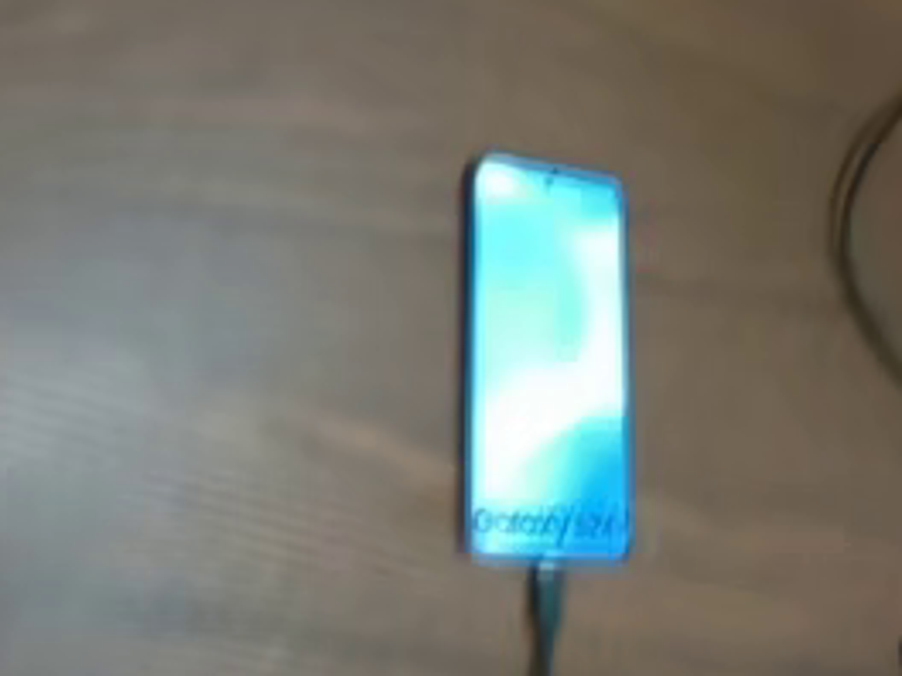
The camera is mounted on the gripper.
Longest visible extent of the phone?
15.9 centimeters, roughly.
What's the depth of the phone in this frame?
Somewhere near 46.0 centimeters.
